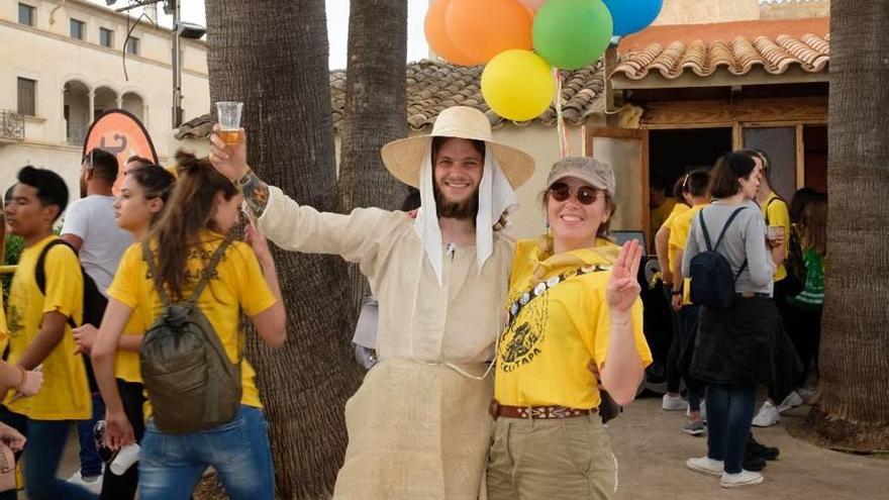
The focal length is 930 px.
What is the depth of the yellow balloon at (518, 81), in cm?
359.4
